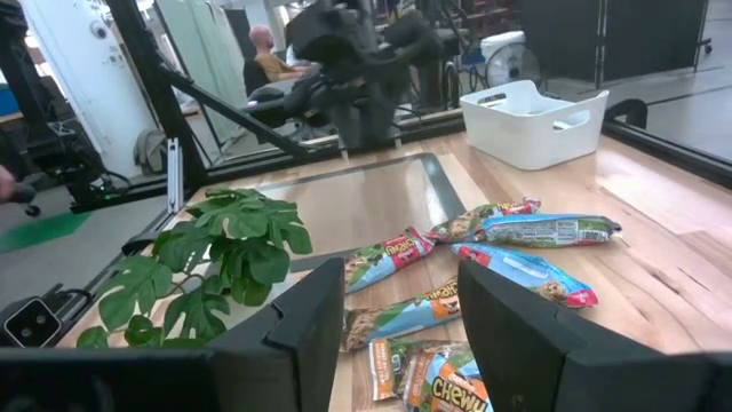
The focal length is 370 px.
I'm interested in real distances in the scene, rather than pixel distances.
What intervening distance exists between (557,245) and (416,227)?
0.506 feet

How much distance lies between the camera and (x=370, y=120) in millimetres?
398

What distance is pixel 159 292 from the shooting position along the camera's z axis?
25.7cm

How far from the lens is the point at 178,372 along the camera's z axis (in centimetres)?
3.5

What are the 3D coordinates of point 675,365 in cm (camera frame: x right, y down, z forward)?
(3.3, 1.7, 4.0)

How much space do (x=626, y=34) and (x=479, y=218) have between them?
12.861ft

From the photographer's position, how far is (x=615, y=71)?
337.5 centimetres

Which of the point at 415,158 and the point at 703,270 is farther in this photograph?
the point at 415,158

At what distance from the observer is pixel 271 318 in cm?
6.8

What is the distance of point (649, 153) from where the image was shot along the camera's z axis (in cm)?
48.3

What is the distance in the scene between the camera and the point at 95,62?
3491 mm

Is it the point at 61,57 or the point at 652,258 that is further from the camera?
the point at 61,57

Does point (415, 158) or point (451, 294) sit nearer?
point (451, 294)

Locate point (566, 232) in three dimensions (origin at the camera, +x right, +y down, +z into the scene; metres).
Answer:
(0.186, 0.023, 0.345)

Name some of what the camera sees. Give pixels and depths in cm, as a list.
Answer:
- bars (526, 229): 35.4 cm

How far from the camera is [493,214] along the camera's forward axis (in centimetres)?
38.7

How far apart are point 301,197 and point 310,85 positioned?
8.64 inches

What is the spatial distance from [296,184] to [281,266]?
410 millimetres
